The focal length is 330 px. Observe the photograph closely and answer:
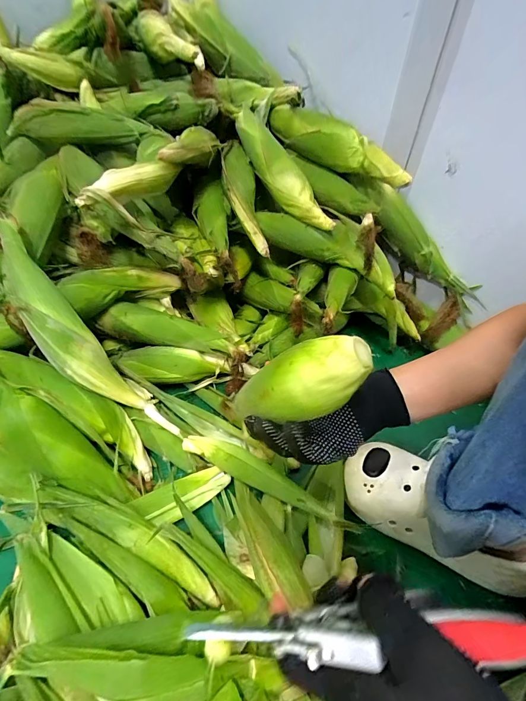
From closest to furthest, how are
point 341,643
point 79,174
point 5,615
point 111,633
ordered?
point 341,643
point 111,633
point 5,615
point 79,174

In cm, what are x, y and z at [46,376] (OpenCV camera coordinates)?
(-30.6, 3.6, 47.3)

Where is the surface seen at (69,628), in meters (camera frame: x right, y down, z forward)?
(-0.187, 0.269, 0.324)

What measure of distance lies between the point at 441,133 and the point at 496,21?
0.133 metres

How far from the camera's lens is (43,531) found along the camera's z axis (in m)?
0.372

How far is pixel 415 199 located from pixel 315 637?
2.129 ft

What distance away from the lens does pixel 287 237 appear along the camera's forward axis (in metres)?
0.598

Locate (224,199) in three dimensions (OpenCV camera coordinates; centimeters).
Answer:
(-7.2, -28.0, 62.1)

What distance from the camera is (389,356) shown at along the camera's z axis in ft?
2.324

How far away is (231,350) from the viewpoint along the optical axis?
563 mm

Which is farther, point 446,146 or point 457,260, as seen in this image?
point 457,260

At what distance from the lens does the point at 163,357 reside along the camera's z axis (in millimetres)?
584

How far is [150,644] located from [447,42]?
2.735 ft

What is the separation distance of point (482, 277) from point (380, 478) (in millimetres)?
434

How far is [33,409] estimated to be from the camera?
1.365ft

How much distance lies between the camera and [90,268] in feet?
1.908

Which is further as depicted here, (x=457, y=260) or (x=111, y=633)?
(x=457, y=260)

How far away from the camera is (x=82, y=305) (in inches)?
20.94

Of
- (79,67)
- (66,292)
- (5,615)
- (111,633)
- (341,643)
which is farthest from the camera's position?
(79,67)

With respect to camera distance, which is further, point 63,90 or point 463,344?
point 63,90

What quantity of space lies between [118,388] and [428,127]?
25.36 inches

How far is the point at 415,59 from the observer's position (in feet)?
1.715

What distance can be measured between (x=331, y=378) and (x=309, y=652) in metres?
0.160
